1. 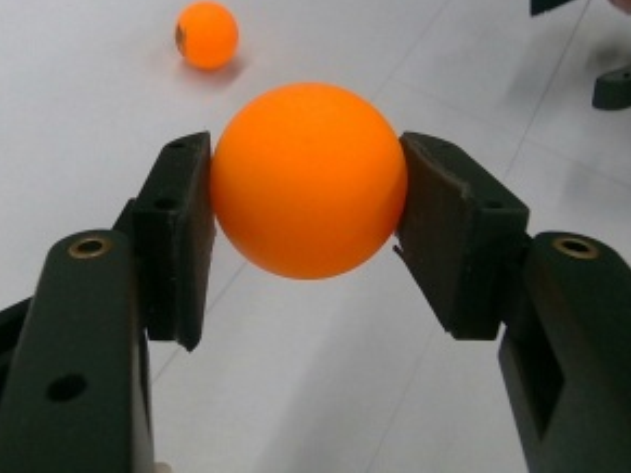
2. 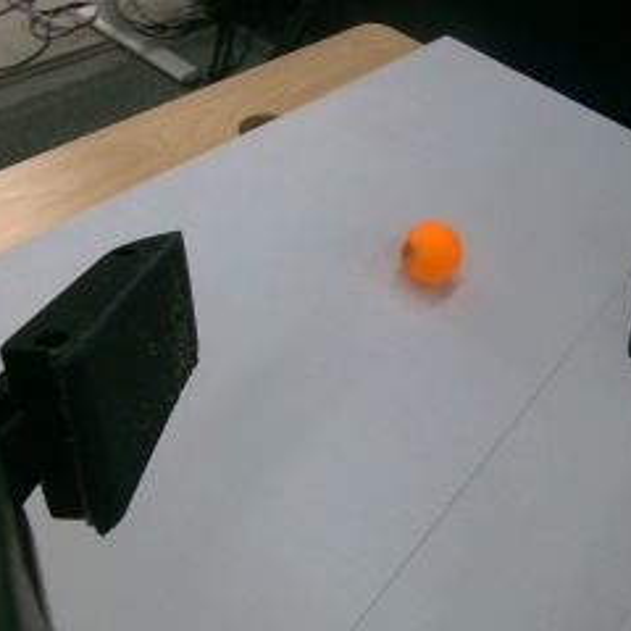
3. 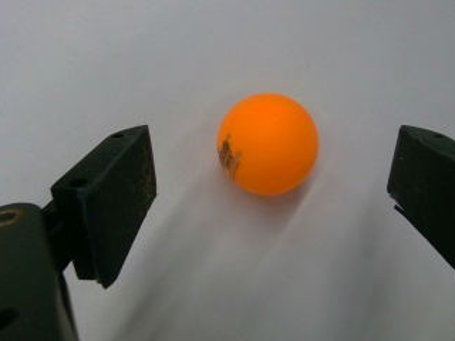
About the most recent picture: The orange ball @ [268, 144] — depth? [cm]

10.5

